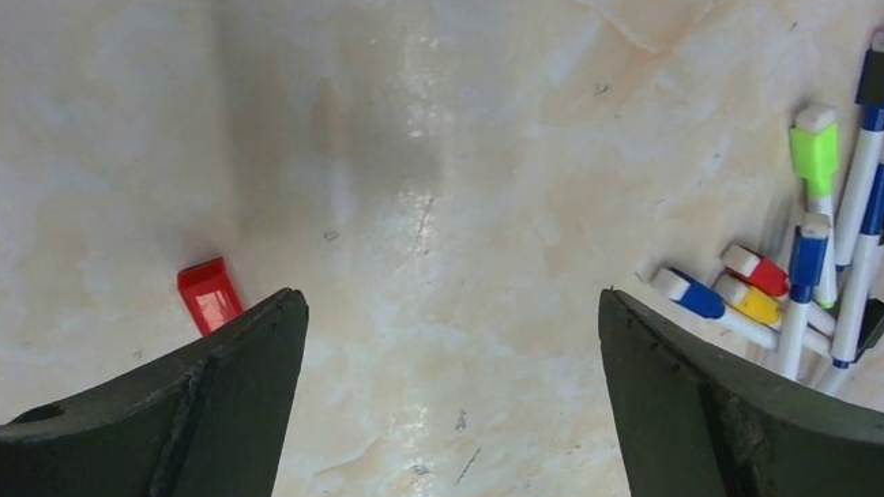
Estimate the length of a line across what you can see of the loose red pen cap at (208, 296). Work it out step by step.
Physical span: about 1.4 cm
Endpoints: (186, 306), (235, 286)
Span in pixels = sqrt((235 - 186)^2 + (306 - 286)^2) = 53 px
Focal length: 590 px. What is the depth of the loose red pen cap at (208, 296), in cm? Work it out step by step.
Distance from the camera = focal length * physical span / span in pixels = 590 * 1.4 / 53 = 15.6 cm
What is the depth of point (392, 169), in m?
0.177
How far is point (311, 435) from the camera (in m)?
0.203
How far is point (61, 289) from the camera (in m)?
0.152
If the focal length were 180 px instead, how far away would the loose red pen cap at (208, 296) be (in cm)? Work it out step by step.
Distance from the camera = focal length * physical span / span in pixels = 180 * 1.4 / 53 = 4.8 cm
